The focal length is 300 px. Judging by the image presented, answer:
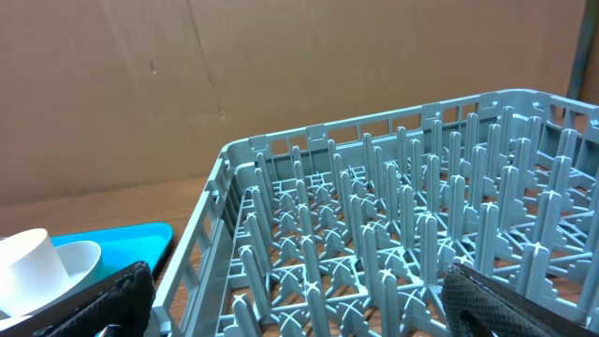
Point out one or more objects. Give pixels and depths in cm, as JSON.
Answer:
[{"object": "cup", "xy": [22, 267], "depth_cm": 31.3}]

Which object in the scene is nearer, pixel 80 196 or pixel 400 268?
pixel 400 268

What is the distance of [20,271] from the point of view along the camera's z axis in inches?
12.32

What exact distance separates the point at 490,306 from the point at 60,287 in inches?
16.96

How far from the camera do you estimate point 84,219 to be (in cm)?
57.5

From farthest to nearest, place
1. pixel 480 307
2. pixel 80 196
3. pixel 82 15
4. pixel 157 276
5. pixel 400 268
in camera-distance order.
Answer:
pixel 80 196, pixel 82 15, pixel 157 276, pixel 400 268, pixel 480 307

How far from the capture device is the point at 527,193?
388 mm

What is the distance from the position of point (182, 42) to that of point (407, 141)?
427mm

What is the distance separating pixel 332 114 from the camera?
59.7 cm

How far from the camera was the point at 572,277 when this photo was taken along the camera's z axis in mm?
266

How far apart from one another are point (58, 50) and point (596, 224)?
2.660ft

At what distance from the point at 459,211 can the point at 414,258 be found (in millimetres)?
68

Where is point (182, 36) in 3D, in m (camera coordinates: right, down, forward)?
(-0.204, -0.233, 0.540)

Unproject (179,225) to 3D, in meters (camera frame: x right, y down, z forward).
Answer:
(-0.192, 0.094, 0.494)

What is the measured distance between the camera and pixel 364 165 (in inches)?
19.18

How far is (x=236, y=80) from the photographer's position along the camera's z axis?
57.2 centimetres

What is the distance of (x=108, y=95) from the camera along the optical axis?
1.927 ft

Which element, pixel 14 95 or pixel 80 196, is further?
pixel 80 196
